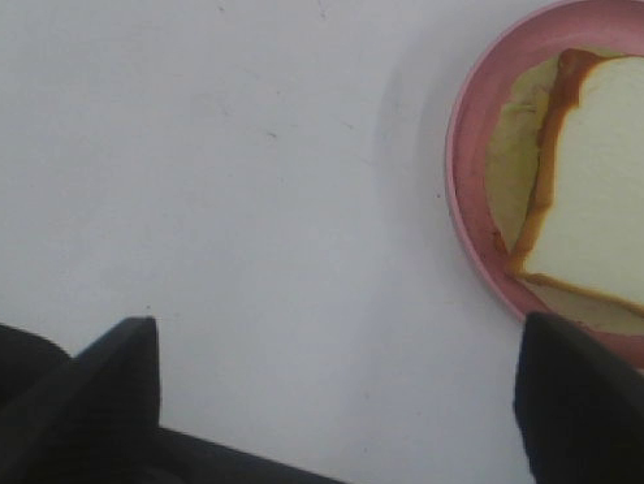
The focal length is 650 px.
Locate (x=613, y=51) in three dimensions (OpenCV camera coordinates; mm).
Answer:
(170, -111, 370)

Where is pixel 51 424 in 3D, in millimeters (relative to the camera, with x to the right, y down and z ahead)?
(-33, 22, 83)

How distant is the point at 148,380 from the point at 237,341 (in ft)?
0.769

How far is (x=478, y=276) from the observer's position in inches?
14.21

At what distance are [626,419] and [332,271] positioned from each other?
273 mm

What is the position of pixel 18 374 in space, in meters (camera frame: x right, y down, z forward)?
(-0.151, 0.065, 0.338)

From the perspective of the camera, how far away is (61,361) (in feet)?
1.118

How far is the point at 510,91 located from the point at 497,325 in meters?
0.130

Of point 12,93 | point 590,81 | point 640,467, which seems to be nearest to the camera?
point 640,467

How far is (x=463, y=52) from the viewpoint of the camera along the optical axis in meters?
0.379

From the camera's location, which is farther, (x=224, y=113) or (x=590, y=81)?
(x=224, y=113)

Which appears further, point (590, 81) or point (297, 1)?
point (297, 1)

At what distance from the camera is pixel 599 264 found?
0.316m

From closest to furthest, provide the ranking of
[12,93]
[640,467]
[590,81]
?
[640,467], [590,81], [12,93]

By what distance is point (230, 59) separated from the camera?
368mm

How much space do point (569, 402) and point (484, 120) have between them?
0.279m

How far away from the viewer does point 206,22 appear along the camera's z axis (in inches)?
14.57

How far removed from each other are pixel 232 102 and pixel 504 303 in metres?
0.184

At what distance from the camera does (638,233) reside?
0.319m

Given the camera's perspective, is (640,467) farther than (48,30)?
No

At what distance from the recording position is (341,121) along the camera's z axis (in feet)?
1.207

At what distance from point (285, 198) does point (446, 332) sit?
0.375 ft

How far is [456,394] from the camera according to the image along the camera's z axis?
35.1 centimetres
